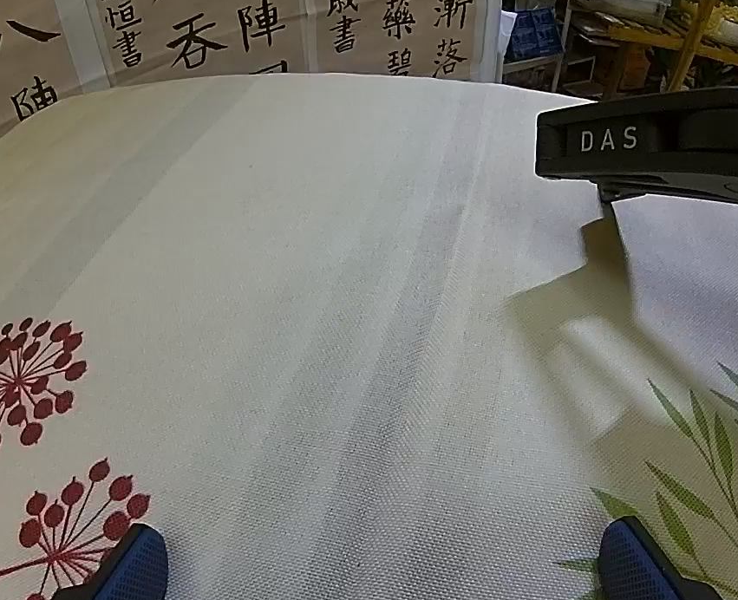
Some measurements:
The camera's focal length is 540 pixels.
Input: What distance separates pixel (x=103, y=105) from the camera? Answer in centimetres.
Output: The camera is 29.6 cm from pixel (x=103, y=105).
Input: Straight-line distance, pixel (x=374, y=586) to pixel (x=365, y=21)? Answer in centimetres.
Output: They're about 78.4 cm apart.
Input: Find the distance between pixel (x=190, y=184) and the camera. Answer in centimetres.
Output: Pixel (x=190, y=184) sits about 21.3 cm away.
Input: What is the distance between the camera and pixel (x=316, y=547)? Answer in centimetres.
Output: Pixel (x=316, y=547) sits about 10.8 cm away.
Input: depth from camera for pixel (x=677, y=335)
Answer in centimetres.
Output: 14.8 cm.
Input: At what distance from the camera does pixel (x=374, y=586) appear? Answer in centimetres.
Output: That's 10.1 cm.
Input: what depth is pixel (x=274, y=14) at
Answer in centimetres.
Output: 64.3 cm from the camera.
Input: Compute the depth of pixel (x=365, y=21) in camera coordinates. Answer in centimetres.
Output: It's about 72.0 cm away.
